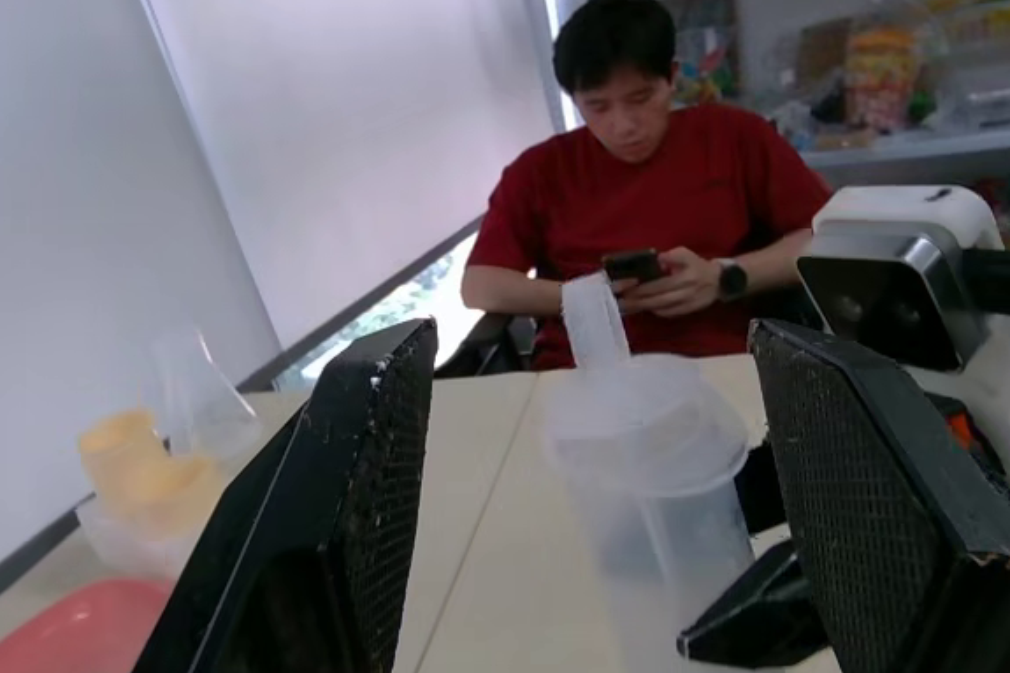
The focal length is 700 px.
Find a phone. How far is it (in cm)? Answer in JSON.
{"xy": [638, 266], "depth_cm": 94.1}
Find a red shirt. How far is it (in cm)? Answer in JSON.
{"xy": [724, 188], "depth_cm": 111.7}
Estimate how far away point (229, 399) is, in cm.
66.7
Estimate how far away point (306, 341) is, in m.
1.088
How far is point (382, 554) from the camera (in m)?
0.072
